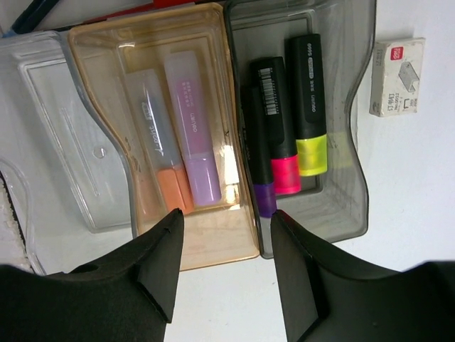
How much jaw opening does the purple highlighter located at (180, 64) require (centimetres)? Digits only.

2.3

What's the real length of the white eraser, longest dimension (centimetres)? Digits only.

5.3

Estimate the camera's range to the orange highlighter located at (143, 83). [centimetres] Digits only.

19.9

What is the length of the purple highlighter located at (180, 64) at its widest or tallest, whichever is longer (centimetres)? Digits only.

11.6

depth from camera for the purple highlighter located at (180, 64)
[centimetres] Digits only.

19.4

